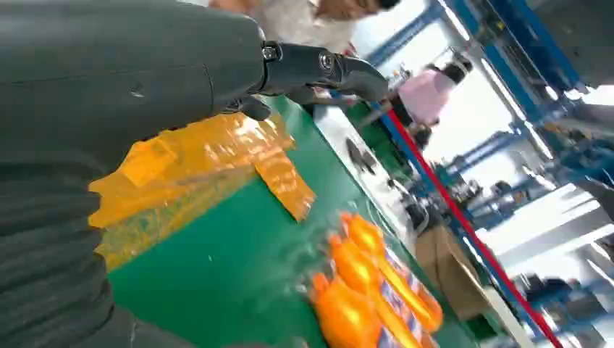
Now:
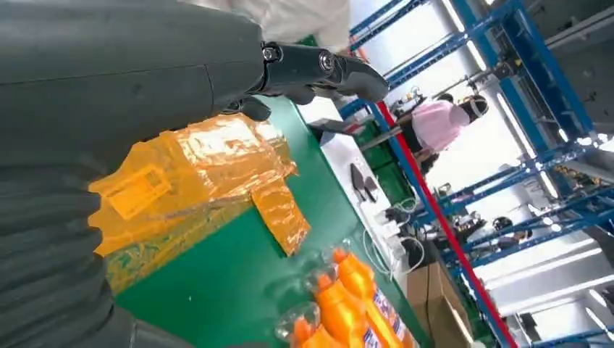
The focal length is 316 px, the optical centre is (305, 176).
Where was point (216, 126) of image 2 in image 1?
hidden
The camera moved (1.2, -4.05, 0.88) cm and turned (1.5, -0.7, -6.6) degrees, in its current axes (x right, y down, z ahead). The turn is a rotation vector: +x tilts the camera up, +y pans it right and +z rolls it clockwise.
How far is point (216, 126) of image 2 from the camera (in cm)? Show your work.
Match in image 1: hidden, so can't triangulate
Depth ≈ 49.2 cm
